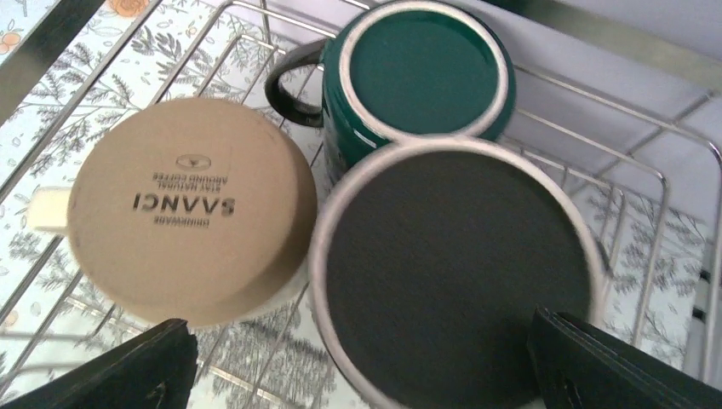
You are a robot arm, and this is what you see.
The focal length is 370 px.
If the arm must stay on the far side of the green mug at (421, 72) from the cream mug at (191, 209), which side of the green mug at (421, 72) should it be on, left or right? -> Right.
Moving from the green mug at (421, 72) to the cream mug at (191, 209), does the horizontal pixel coordinate increase? -> No.
Viewing this photo on a small screen that starts at the top and scrolls down, which of the green mug at (421, 72) or the cream mug at (191, 209) comes into view last? -> The cream mug.
